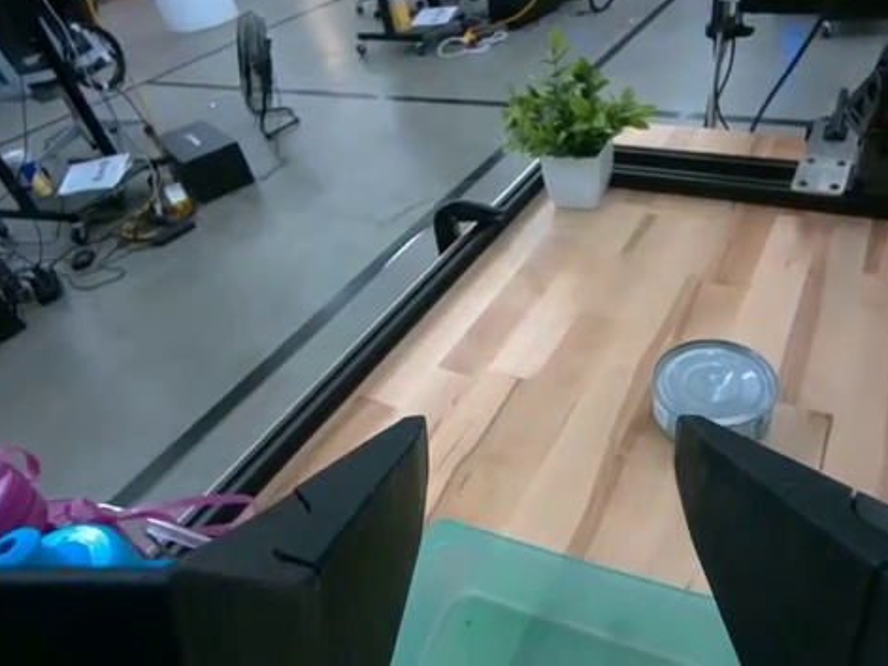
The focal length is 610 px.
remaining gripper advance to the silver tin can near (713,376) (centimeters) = 30.2
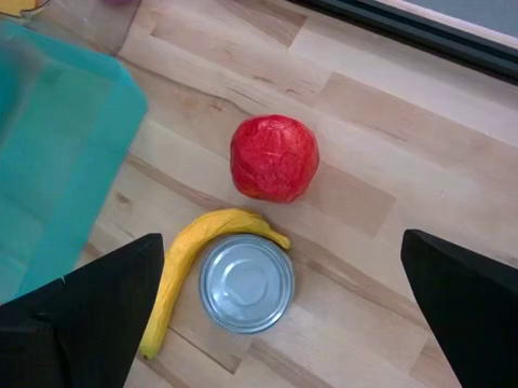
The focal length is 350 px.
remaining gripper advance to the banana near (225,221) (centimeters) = 19.8
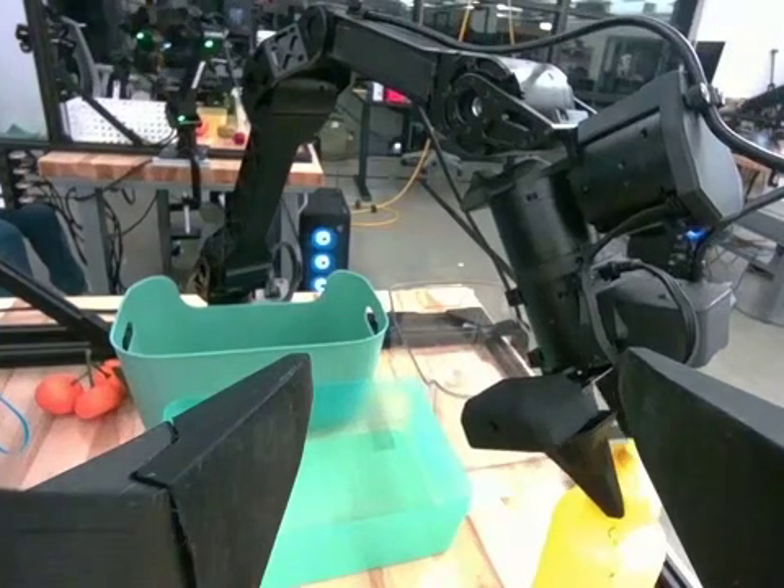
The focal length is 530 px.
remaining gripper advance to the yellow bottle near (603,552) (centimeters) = 14.6
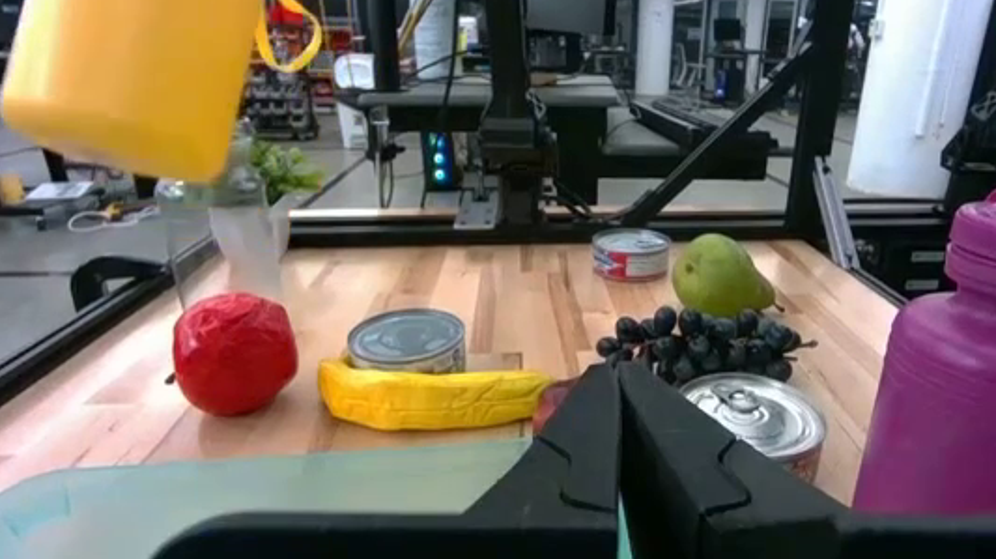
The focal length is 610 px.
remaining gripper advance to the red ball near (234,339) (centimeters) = 24.8
